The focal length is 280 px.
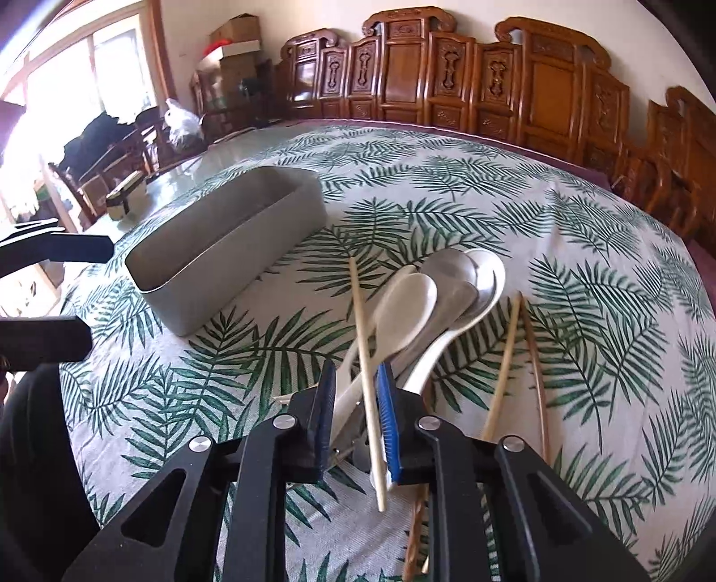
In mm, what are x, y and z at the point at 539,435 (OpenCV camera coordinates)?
(108, 79, 122)

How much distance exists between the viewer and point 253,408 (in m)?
0.155

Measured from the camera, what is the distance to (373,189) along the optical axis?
1.107 ft

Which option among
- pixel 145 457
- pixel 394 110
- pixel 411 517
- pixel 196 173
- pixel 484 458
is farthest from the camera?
pixel 394 110

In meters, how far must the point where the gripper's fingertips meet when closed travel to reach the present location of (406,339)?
0.051

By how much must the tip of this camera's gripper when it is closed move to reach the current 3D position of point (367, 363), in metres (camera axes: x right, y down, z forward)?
(0.005, -0.001, 0.027)

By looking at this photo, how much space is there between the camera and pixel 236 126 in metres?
1.450

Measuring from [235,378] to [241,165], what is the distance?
50.9 cm

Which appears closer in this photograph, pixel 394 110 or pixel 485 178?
pixel 485 178

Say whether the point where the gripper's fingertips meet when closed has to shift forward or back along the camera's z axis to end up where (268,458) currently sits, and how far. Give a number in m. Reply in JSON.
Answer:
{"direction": "back", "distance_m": 0.069}

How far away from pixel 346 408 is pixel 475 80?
1312 millimetres

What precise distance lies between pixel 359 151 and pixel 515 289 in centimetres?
39.4

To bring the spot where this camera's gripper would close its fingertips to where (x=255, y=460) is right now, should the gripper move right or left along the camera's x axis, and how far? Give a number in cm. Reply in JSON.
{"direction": "left", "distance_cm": 2.7}

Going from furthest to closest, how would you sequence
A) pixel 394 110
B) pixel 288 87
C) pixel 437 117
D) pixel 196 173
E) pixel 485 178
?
1. pixel 288 87
2. pixel 394 110
3. pixel 437 117
4. pixel 196 173
5. pixel 485 178

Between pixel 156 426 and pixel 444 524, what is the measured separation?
196 millimetres

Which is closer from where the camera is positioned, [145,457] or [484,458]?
[484,458]

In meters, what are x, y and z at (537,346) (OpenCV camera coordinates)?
(0.127, 0.031, 0.162)

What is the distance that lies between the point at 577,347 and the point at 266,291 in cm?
25.5

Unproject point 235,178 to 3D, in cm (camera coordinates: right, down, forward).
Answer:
(-14.7, -15.1, 28.9)

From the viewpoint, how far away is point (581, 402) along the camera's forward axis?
5.02 inches

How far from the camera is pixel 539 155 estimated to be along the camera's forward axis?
75.7 centimetres

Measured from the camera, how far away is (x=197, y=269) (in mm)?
181

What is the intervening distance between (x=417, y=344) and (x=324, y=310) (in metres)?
0.075

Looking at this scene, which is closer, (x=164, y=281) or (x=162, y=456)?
(x=162, y=456)

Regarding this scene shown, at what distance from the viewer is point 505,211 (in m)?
0.283

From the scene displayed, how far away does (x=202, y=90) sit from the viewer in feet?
4.132

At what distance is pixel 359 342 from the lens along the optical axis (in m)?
0.172
